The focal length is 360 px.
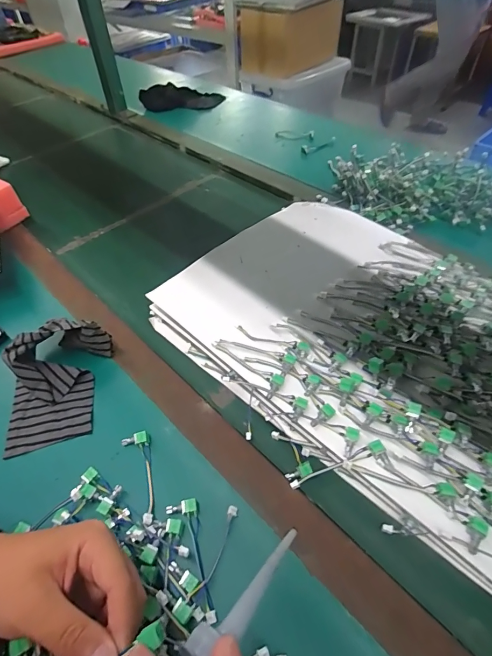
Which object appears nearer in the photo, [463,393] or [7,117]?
[463,393]

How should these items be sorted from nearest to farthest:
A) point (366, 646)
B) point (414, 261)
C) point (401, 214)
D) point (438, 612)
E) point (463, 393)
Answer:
point (366, 646)
point (438, 612)
point (463, 393)
point (414, 261)
point (401, 214)

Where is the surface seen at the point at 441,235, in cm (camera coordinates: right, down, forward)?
(33.4, -15.8, 63.9)

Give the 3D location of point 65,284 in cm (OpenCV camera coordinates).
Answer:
(-27.3, -6.6, 54.4)

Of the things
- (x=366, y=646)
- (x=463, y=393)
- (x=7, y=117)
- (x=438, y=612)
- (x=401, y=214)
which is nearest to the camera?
(x=366, y=646)

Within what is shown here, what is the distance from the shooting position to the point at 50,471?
0.372m

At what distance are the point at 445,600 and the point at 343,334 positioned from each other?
0.257 metres

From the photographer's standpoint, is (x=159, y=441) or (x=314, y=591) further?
(x=159, y=441)

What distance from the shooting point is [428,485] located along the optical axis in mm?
333

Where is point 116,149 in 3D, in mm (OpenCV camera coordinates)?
(-346, -476, 965)

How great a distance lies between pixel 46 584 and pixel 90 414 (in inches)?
8.17

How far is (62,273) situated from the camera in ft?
1.838

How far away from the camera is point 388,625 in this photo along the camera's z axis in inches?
11.33

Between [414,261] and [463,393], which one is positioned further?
[414,261]

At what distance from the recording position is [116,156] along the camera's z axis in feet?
3.115

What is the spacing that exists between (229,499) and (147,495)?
80 millimetres

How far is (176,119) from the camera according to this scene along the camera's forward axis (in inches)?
40.61

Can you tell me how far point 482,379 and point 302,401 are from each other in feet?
0.624

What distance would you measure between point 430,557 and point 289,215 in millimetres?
483

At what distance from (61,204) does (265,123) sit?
0.555 meters

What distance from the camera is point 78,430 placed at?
1.307 ft

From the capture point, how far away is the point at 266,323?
1.454ft

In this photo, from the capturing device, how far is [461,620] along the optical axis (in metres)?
0.303
